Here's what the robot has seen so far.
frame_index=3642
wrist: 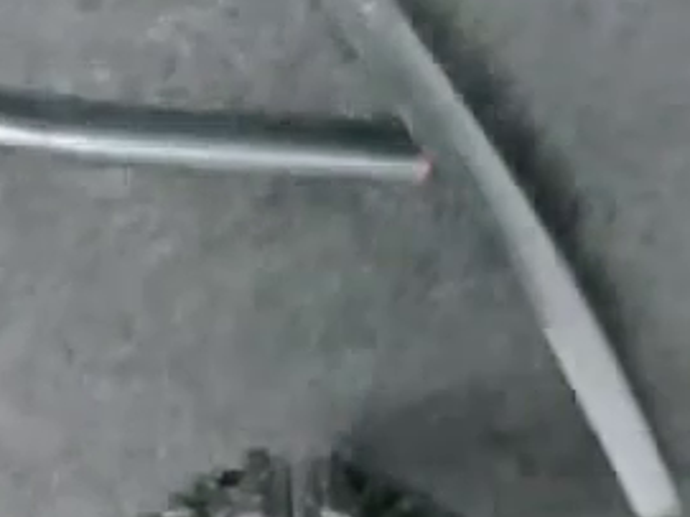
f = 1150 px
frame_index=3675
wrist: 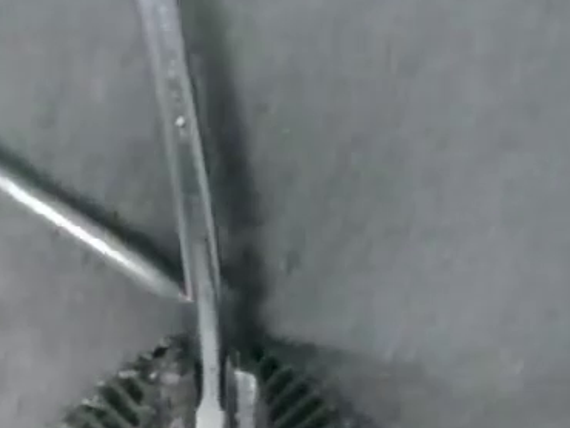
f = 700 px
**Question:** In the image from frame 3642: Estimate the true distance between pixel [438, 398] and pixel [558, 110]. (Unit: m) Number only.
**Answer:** 0.036

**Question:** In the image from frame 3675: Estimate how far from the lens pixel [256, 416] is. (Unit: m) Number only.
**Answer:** 0.112

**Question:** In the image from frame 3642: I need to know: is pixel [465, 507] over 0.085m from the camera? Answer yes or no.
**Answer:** Yes.

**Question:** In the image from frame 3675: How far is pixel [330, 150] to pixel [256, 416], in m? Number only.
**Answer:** 0.046

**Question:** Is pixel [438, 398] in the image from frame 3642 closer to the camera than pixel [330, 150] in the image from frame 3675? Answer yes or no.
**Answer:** No.

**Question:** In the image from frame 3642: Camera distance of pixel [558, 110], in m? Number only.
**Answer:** 0.101

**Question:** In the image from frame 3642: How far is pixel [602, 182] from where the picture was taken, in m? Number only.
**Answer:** 0.104

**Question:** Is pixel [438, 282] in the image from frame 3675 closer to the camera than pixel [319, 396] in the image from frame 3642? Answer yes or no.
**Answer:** Yes.

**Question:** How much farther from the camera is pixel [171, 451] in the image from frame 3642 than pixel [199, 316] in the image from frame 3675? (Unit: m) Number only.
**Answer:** 0.022

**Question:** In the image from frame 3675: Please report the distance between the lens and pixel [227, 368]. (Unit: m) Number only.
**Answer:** 0.116

